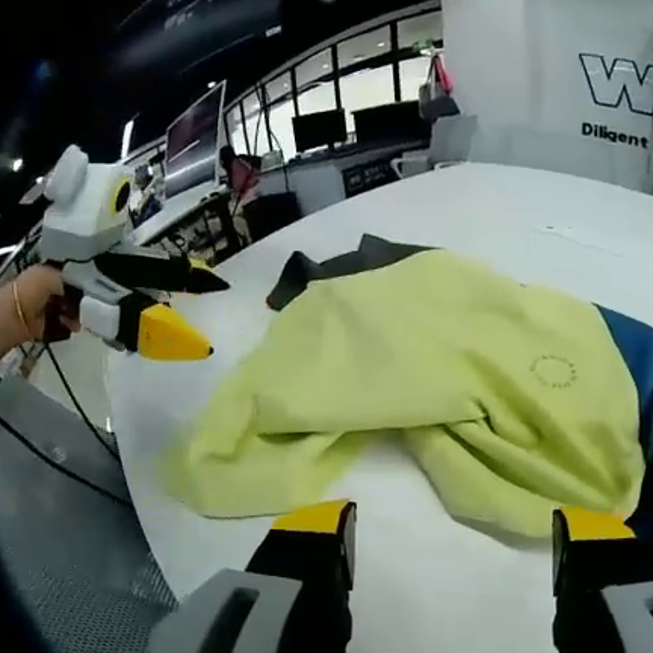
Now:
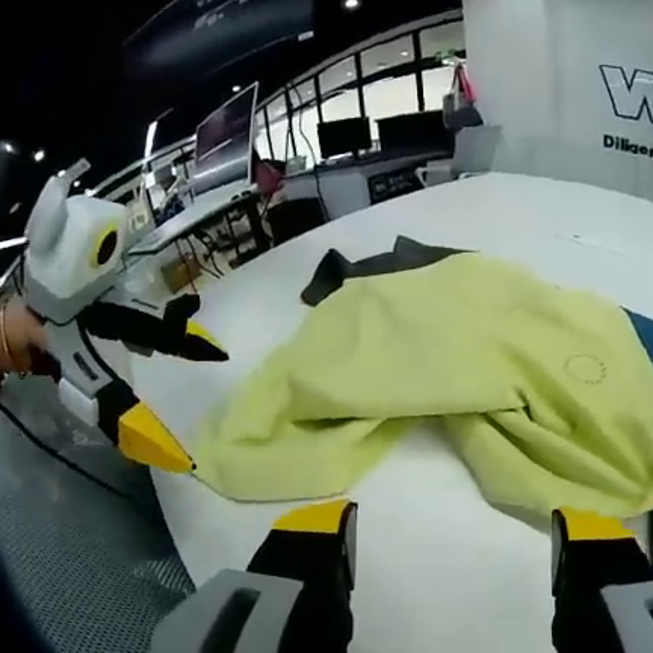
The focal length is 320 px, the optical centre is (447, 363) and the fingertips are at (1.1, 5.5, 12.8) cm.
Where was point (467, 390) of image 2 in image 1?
[427, 400]
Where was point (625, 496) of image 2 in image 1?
[591, 509]
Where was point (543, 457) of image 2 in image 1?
[505, 469]
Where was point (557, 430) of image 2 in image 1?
[519, 440]
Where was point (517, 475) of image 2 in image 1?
[479, 488]
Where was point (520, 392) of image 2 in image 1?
[479, 402]
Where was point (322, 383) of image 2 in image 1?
[285, 394]
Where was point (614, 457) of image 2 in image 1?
[581, 468]
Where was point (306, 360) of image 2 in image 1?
[270, 370]
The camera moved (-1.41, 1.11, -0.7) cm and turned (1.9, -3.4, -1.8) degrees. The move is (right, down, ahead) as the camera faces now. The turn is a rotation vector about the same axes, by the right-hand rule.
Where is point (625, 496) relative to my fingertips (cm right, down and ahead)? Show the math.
In image 1: (591, 509)
Lens distortion: significant, but it mostly cancels in the depth
With the camera's turn undone = (591, 509) rotated by (-1.9, 3.4, 1.8) degrees = (612, 532)
Shift in y = 532 - 496 = 36 px
Pixels from centre = 532 - 363 = 169 px
Depth = (focal length * move down - pixels from centre * move ahead) / shift = (320 * 1.11 - 169 * (-0.7)) / 36 = (355.2 - (-118.3)) / 36 = 473.5 / 36 = 13.2 cm
Right of the camera: about 8.9 cm
Down from the camera: about 6.7 cm
Offset = (right, down, depth) - fingertips = (8.9, 6.7, 13.2) - (1.1, 5.5, 12.8) = (7.8, 1.2, 0.4) cm
Between the fingers? no
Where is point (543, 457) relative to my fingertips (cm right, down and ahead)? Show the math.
In image 1: (505, 469)
Lens distortion: small
With the camera's turn undone = (505, 469) rotated by (-1.9, 3.4, 1.8) degrees = (522, 484)
Shift in y = 484 - 457 = 27 px
Pixels from centre = 484 - 363 = 121 px
Depth = (focal length * move down - pixels from centre * move ahead) / shift = (320 * 1.11 - 121 * (-0.7)) / 27 = (355.2 - (-84.7)) / 27 = 439.9 / 27 = 16.3 cm
Right of the camera: about 5.2 cm
Down from the camera: about 5.1 cm
Offset = (right, down, depth) - fingertips = (5.2, 5.1, 16.3) - (1.1, 5.5, 12.8) = (4.1, -0.4, 3.5) cm
Between the fingers? no
